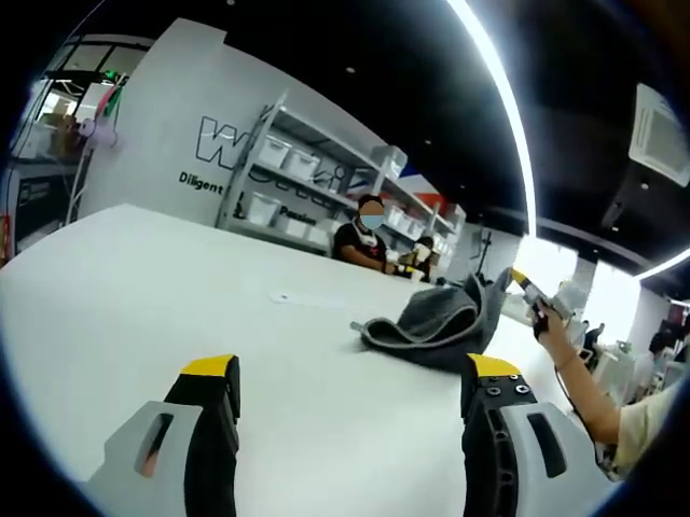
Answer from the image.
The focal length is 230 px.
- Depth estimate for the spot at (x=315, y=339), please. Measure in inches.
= 11.6
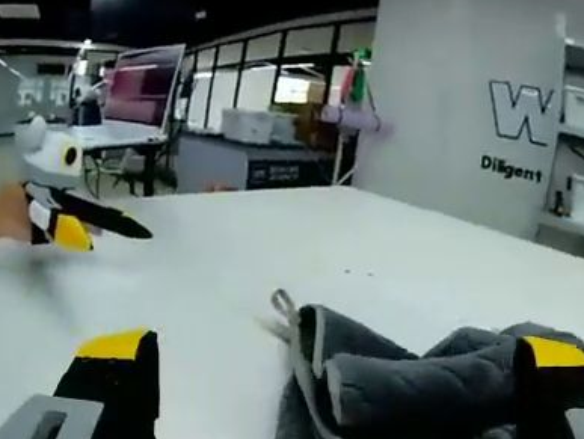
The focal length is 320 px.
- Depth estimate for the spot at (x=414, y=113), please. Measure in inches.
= 96.7
